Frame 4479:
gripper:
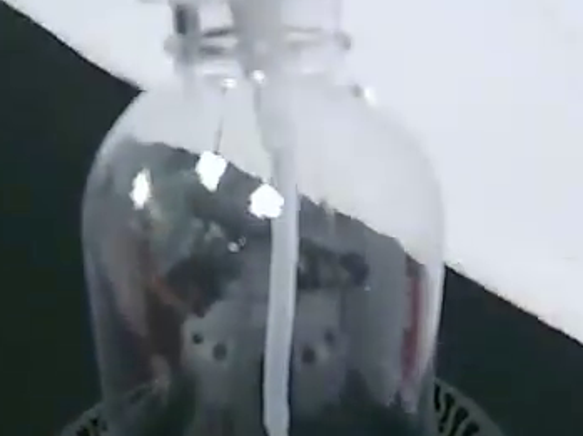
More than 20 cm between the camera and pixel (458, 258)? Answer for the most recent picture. Yes
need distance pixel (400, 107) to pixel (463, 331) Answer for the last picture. 10.4 cm
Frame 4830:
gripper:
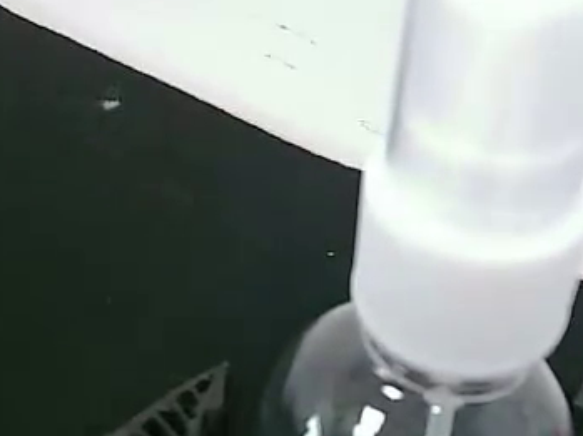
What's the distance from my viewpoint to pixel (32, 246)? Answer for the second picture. 24.7 cm
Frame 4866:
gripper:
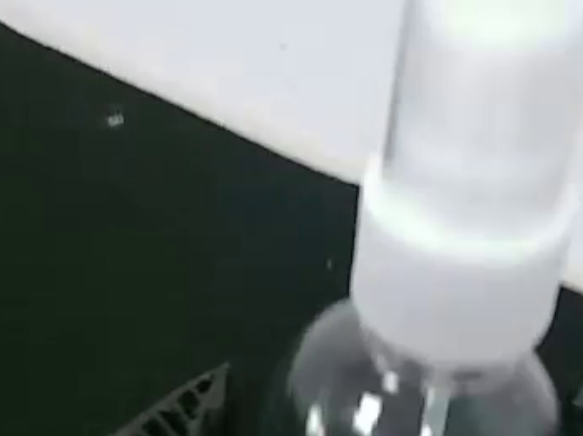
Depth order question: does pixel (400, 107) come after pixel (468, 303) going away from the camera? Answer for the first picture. Yes
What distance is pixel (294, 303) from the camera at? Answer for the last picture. 24.6 cm
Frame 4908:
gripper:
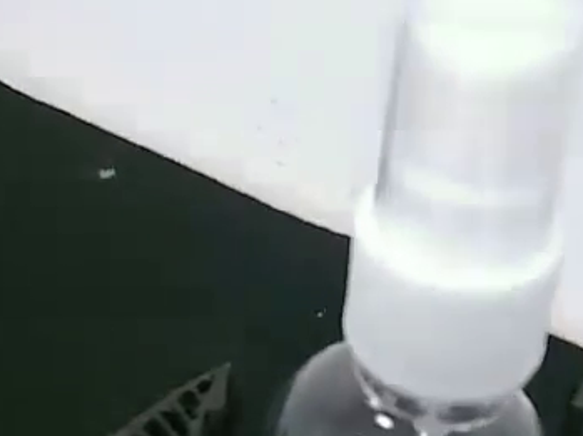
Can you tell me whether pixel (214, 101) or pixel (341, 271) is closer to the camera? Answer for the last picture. Pixel (341, 271)
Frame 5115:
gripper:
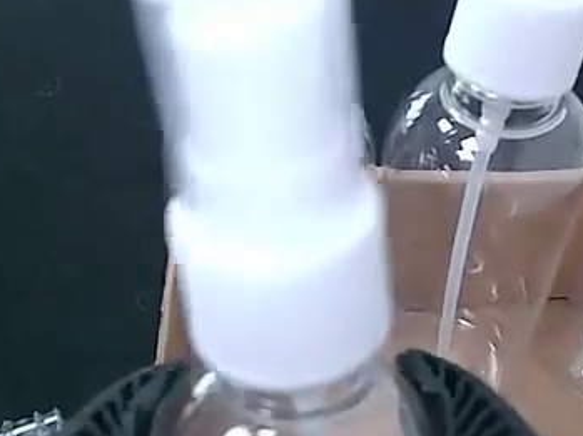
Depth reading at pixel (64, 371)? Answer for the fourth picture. 23.3 cm
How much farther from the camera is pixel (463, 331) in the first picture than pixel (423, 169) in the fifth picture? 11.2 cm
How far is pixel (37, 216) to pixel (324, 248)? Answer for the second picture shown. 9.7 cm
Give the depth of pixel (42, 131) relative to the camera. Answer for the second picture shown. 29.2 cm
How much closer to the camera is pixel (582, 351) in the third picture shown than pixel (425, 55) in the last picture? 3.8 cm
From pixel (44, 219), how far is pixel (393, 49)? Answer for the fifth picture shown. 13.8 cm
